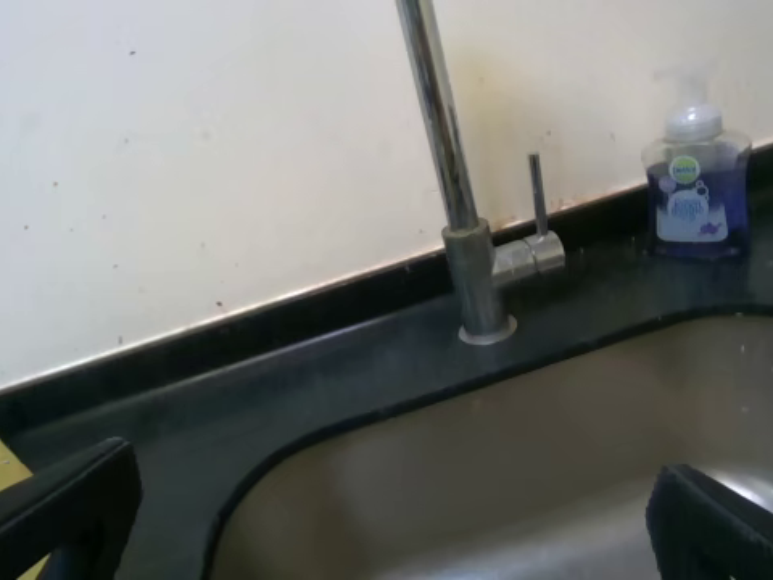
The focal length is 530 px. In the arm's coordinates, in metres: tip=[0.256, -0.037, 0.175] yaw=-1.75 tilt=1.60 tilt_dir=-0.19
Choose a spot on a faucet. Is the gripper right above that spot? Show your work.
Faucet: pixel (462, 210)
Spot straight below the gripper: below the picture
Offset right in the picture ≈ 0.030 m
Offset up in the picture ≈ 0.295 m
Picture right, in the arm's axes = (cos(yaw), sin(yaw)) = (cos(-1.75), sin(-1.75)) = (-0.178, -0.984)
Picture up, in the arm's axes = (-sin(yaw), cos(yaw)) = (0.984, -0.178)
Move = offset right × picture right + offset up × picture up = 0.030 × (-0.178, -0.984) + 0.295 × (0.984, -0.178) = (0.285, -0.082) m
New position = tip + move = (0.256, -0.037) + (0.285, -0.082) = (0.541, -0.119) m
Length of the move = √(0.285² + (-0.082)²) = 0.297 m
Lined up (within 0.02 m)? 0.297 ≥ 0.02, so no
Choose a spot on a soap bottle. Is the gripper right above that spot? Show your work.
Soap bottle: pixel (698, 182)
Spot straight below the gripper: below the picture
Offset right in the picture ≈ 0.211 m
Offset up in the picture ≈ 0.337 m
Picture right, in the arm's axes = (cos(yaw), sin(yaw)) = (cos(-1.75), sin(-1.75)) = (-0.178, -0.984)
Picture up, in the arm's axes = (-sin(yaw), cos(yaw)) = (0.984, -0.178)
Move = offset right × picture right + offset up × picture up = 0.211 × (-0.178, -0.984) + 0.337 × (0.984, -0.178) = (0.294, -0.268) m
New position = tip + move = (0.256, -0.037) + (0.294, -0.268) = (0.550, -0.305) m
Length of the move = √(0.294² + (-0.268)²) = 0.398 m
Lined up (within 0.02 m)? 0.398 ≥ 0.02, so no
